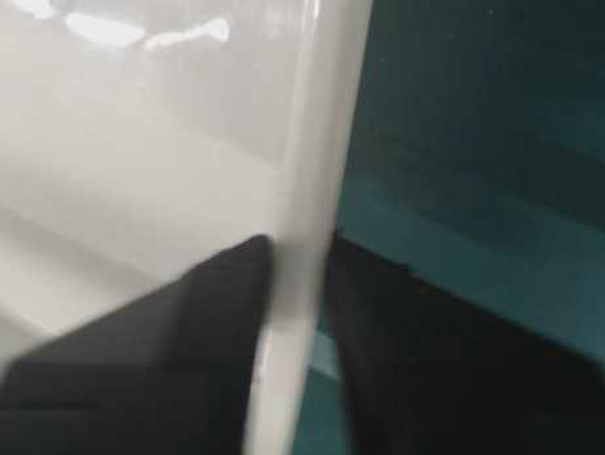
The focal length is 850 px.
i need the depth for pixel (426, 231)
17.9 cm or so.

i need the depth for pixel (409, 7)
16.0 cm or so.

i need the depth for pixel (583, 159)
15.7 cm or so.

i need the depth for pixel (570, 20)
14.7 cm or so.

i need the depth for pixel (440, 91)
16.4 cm or so.

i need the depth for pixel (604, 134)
15.3 cm or so.

